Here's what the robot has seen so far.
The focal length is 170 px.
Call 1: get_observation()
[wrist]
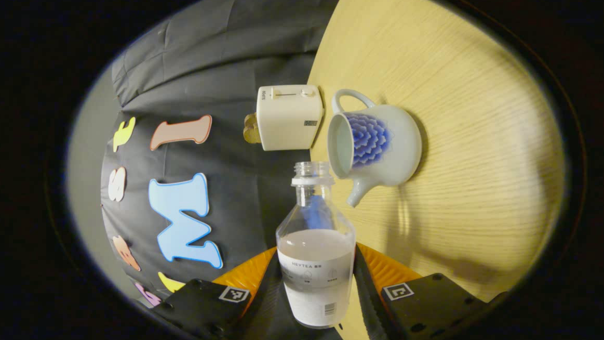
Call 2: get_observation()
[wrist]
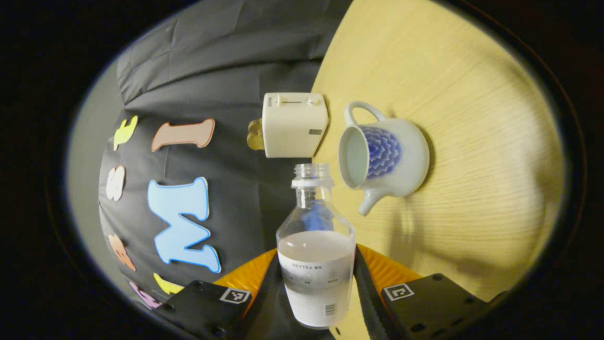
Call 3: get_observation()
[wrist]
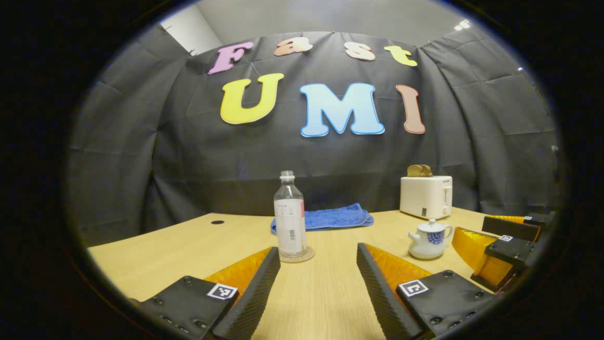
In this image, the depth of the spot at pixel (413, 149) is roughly 0.675 meters.
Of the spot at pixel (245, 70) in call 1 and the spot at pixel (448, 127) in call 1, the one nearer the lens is the spot at pixel (448, 127) in call 1.
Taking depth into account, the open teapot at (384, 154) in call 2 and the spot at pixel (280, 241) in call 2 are 0.104 meters apart.
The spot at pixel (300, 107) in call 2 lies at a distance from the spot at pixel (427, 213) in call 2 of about 0.347 meters.
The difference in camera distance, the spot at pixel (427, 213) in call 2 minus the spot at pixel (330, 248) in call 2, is 0.024 meters.
